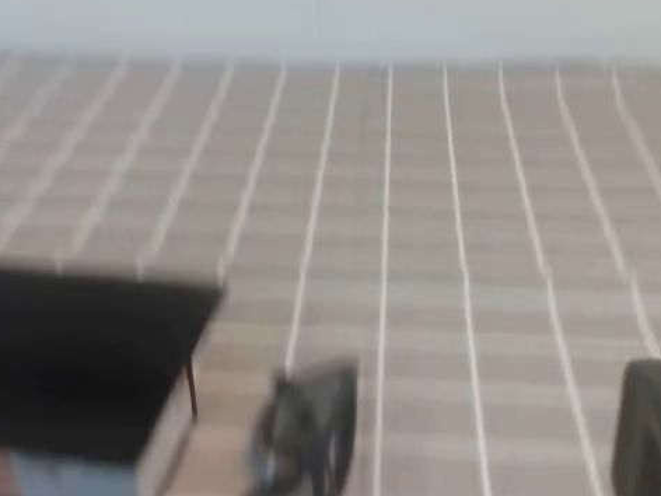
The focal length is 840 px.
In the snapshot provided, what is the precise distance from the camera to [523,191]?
58.4 cm

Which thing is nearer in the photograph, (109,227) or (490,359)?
(490,359)

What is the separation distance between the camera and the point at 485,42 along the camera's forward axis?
0.753 m

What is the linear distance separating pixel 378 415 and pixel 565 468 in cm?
8.9

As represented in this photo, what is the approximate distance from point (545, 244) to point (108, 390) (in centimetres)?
28.9

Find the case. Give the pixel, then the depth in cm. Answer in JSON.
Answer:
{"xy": [48, 350], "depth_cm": 39.2}

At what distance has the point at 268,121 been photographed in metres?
0.667

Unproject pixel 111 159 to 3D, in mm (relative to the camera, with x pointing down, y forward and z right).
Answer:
(-64, 614, -157)

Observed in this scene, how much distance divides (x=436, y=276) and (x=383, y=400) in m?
0.110

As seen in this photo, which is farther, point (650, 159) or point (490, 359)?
point (650, 159)

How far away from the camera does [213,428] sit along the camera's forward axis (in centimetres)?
39.8

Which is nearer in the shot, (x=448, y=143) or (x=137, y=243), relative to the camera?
(x=137, y=243)

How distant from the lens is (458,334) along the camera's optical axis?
0.458 m

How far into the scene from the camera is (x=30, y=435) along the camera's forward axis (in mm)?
351

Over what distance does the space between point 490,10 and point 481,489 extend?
0.488 m

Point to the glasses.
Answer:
(291,477)

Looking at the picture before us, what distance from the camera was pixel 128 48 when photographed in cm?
78.7

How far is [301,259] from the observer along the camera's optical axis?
514mm

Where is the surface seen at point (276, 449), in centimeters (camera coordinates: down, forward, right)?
(8.9, 37.5, -2.4)
